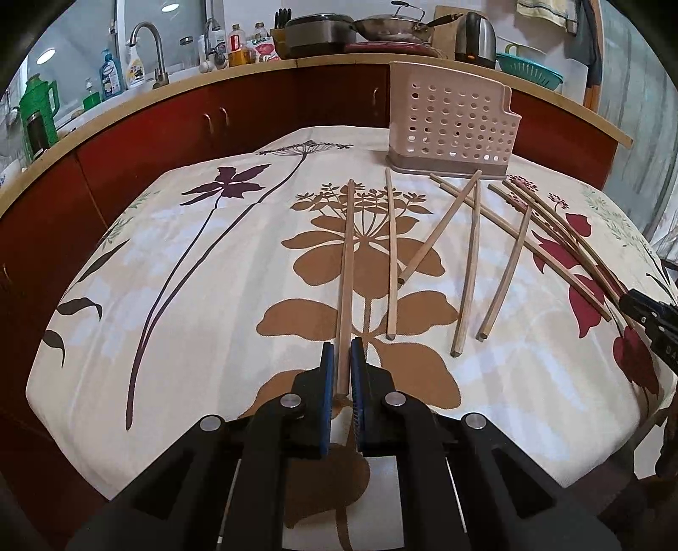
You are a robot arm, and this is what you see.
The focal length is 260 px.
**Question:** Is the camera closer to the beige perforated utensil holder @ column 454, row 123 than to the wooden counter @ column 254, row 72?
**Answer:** Yes

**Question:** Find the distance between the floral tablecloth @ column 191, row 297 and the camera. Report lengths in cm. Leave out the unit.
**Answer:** 17.9

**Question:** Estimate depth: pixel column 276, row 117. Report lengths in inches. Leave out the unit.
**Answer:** 30.2

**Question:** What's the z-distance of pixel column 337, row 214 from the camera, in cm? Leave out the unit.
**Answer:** 24.3

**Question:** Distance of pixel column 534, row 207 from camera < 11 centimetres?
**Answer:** No

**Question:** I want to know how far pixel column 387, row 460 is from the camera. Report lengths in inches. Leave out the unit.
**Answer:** 4.1

